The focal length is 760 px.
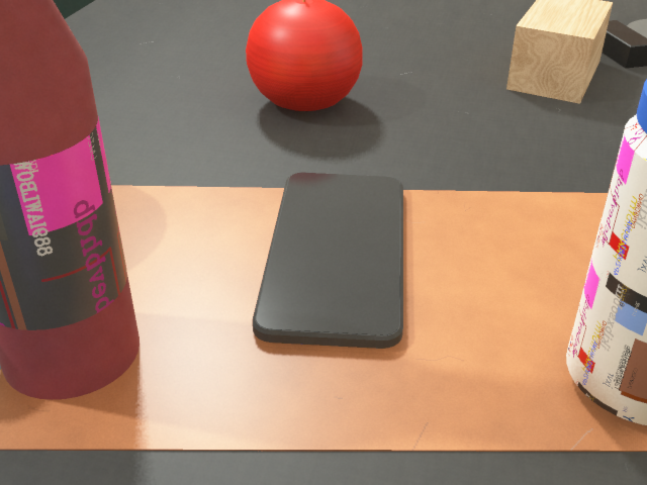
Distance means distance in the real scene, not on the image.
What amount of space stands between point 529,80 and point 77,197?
0.409m

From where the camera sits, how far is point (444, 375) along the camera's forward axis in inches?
13.44

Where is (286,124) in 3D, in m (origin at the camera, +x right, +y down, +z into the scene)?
(-0.026, -0.084, 0.545)

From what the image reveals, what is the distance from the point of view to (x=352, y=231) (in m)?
0.420

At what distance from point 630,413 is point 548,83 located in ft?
1.111

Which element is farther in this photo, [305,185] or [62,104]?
[305,185]

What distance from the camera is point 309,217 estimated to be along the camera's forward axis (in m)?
0.431

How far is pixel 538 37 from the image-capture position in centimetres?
56.7

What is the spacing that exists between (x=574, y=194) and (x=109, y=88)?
356 mm

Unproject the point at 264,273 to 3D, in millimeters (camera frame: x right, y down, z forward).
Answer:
(-30, 16, 391)

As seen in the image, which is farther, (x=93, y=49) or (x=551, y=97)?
(x=93, y=49)

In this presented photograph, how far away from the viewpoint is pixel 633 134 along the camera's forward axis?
27.0cm

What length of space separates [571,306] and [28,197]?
10.19 inches

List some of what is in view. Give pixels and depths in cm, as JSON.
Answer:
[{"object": "block", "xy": [558, 47], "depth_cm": 56.4}, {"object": "phone", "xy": [335, 264], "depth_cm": 39.6}, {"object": "box", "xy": [628, 45], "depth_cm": 62.8}]

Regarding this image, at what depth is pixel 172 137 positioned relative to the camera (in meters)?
0.527

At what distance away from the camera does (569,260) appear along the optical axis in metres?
0.413

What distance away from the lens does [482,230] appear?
1.429 feet
